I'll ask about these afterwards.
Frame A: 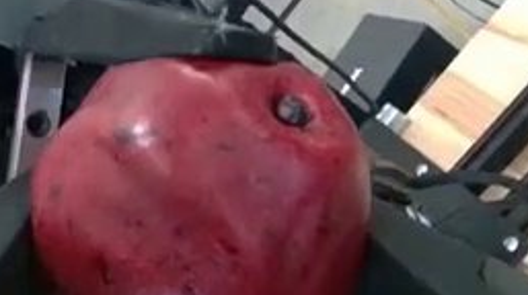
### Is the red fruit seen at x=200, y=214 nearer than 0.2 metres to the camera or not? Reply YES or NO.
YES

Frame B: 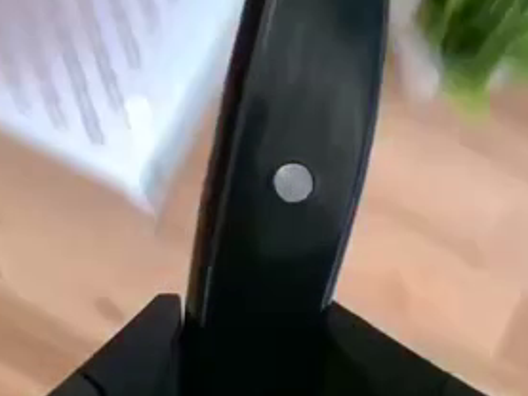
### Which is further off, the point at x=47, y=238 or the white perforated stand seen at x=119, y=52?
The point at x=47, y=238

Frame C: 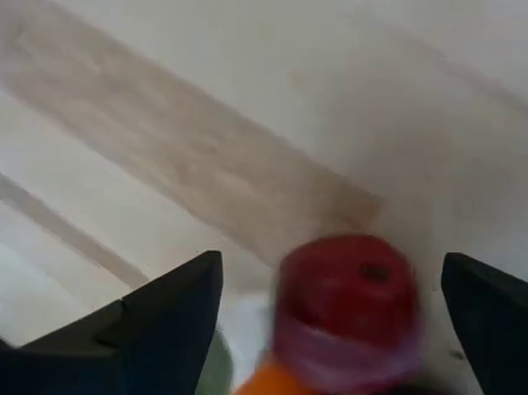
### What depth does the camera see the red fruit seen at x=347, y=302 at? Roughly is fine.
0.11 metres

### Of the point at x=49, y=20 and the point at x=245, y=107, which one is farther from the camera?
The point at x=49, y=20

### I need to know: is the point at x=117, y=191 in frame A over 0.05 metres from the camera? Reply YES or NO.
YES

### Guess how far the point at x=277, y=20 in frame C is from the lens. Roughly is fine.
0.12 metres

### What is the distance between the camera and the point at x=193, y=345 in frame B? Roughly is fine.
0.09 metres

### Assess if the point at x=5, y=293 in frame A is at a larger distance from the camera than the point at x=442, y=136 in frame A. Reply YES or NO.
NO

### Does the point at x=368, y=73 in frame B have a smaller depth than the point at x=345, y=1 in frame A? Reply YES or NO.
YES

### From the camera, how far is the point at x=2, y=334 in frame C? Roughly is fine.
0.26 metres

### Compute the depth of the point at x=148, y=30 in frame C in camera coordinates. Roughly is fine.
0.14 metres

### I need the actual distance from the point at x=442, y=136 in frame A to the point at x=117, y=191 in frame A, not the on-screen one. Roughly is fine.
0.56 metres

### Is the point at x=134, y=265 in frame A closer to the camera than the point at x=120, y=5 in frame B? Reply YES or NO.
YES

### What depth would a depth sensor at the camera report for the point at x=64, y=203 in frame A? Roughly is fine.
0.08 metres

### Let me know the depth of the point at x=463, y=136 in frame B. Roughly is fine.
0.40 metres

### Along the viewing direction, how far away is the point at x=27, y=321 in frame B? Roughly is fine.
0.35 metres

